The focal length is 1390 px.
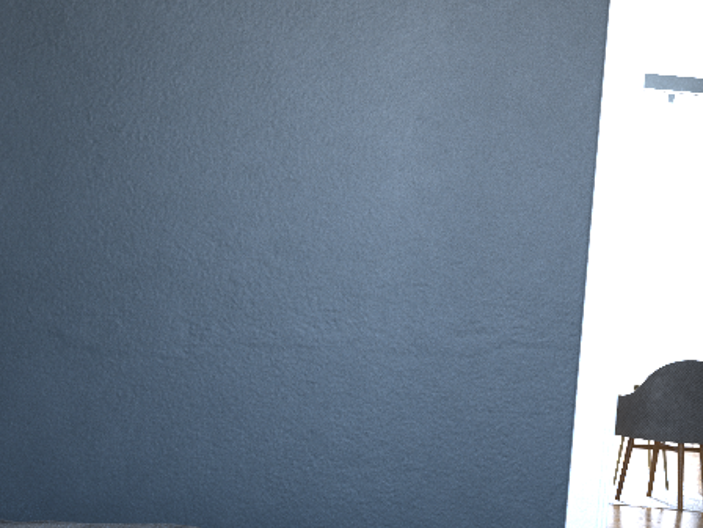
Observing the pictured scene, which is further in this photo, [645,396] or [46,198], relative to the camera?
[645,396]

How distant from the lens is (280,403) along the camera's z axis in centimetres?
346

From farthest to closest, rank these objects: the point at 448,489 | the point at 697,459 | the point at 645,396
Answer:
the point at 697,459
the point at 645,396
the point at 448,489

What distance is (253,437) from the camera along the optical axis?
347 cm

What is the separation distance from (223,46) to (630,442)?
4721 mm

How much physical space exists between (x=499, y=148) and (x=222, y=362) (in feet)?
2.85

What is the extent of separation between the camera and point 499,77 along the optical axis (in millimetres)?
3448

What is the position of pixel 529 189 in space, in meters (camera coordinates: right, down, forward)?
(0.44, -0.19, 3.44)

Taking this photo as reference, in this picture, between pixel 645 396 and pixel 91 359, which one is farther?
pixel 645 396

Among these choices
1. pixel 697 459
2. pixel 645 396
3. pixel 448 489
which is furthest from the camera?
pixel 697 459

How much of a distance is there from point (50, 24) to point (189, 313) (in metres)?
0.80

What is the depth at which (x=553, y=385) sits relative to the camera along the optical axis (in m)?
3.43

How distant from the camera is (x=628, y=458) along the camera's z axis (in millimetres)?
7561

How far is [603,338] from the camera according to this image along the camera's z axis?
11.1ft

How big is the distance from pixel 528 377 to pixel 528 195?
45 centimetres

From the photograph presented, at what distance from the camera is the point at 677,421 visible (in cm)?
739

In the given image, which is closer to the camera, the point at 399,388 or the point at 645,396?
the point at 399,388

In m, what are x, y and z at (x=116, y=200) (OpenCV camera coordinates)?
(-0.58, -0.16, 3.50)

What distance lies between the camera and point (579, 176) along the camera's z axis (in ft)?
11.3

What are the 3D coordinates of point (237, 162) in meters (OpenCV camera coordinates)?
(-0.28, -0.25, 3.48)

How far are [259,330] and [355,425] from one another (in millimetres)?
333

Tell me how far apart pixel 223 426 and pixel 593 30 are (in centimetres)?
135

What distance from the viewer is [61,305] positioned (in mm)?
3502
